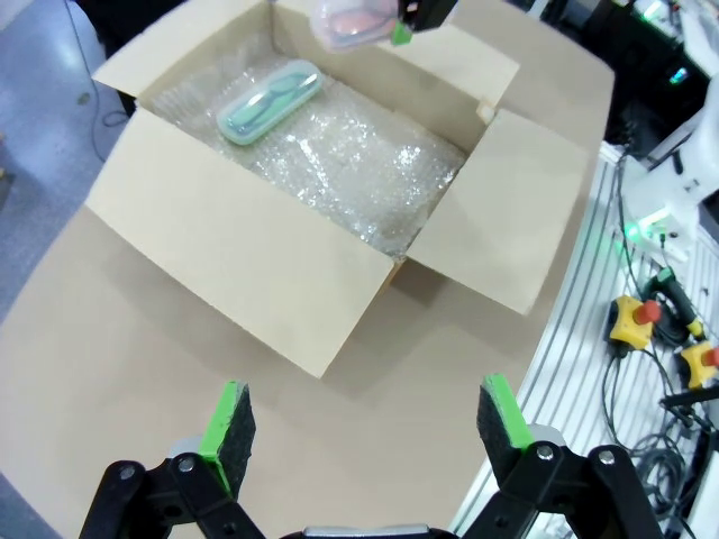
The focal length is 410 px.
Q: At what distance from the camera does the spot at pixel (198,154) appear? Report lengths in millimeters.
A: 387
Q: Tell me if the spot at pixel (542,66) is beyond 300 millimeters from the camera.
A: yes
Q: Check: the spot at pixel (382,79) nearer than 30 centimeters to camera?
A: no
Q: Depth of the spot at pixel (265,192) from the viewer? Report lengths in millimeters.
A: 381
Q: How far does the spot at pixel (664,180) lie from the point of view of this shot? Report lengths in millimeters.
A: 642
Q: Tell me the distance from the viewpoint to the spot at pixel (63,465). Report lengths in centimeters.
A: 34.7
